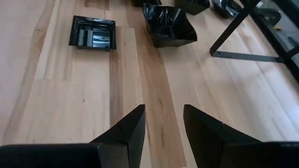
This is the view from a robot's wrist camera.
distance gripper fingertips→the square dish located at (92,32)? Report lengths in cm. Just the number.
18.5
